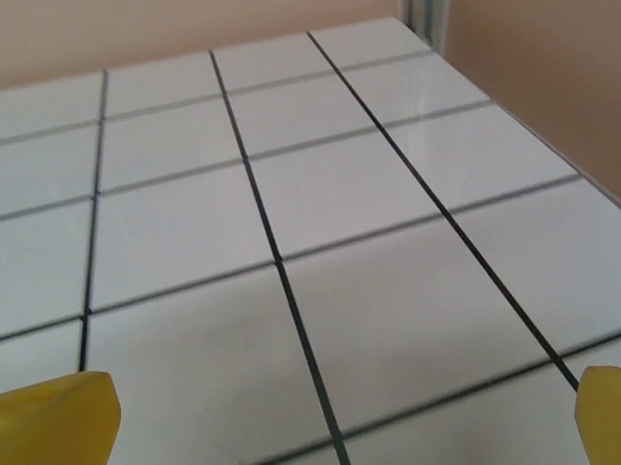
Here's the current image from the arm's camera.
Compare pixel (537, 11) with pixel (372, 428): which one is closer to the camera?
[A] pixel (537, 11)
[B] pixel (372, 428)

B

How far into the scene is pixel (482, 146), counting from the camera?
[A] 31 centimetres
[B] 58 centimetres

A

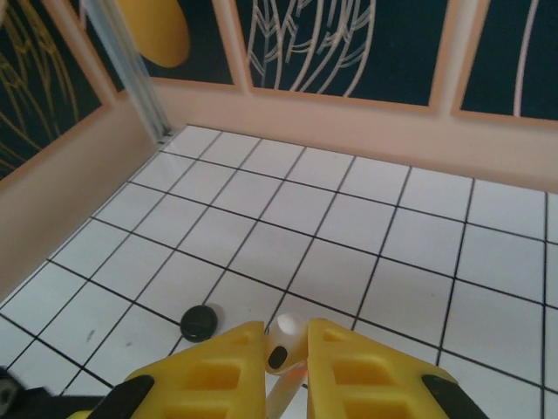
Compare pixel (222, 199) with pixel (548, 277): which one is closer to the camera?
[A] pixel (222, 199)
[B] pixel (548, 277)

B

How far into the scene is pixel (445, 317), counting from the camera?
[A] 91 centimetres
[B] 42 centimetres

B

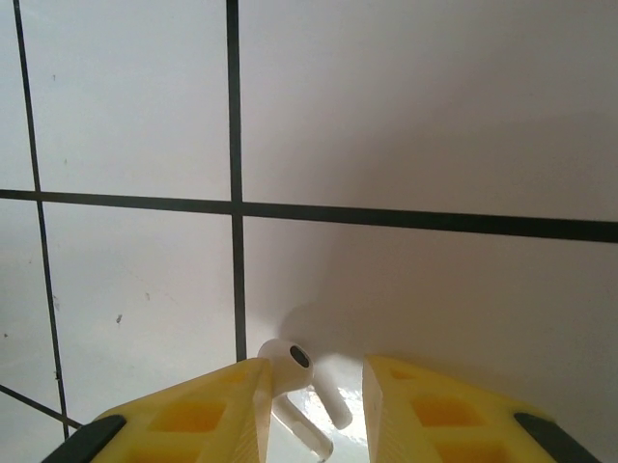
Compare pixel (263, 302) with pixel (405, 257): which one is closer to the camera?
[A] pixel (405, 257)
[B] pixel (263, 302)

A

How far into the scene is pixel (541, 331), counting from the camera?
[A] 8 centimetres
[B] 5 centimetres
[C] 13 centimetres

A

